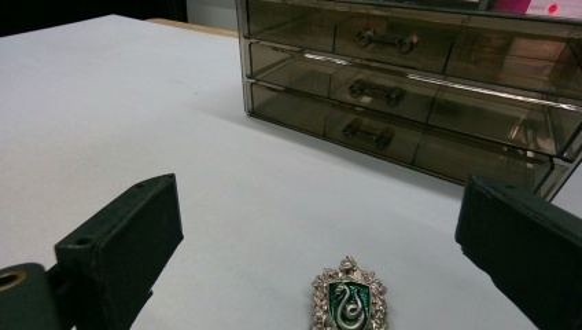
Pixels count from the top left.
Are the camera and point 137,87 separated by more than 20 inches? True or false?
false
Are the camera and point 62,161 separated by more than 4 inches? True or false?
true
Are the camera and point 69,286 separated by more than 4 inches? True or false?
false
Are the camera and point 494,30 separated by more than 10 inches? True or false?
false
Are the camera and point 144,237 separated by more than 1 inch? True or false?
true
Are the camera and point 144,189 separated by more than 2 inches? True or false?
true
